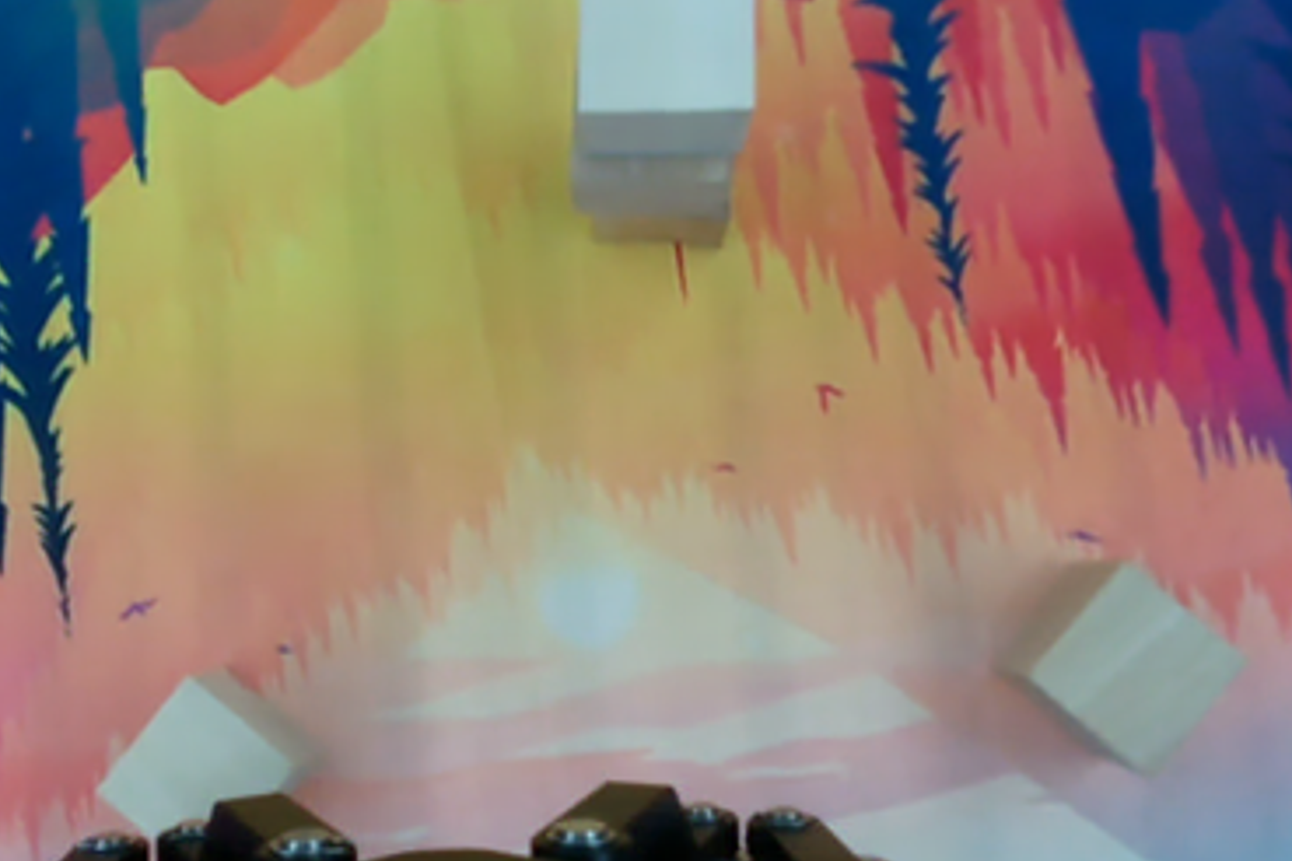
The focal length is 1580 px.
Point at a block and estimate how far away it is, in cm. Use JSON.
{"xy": [1129, 666], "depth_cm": 31.0}
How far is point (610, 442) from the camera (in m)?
0.353
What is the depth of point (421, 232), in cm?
36.1
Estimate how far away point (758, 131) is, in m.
0.356
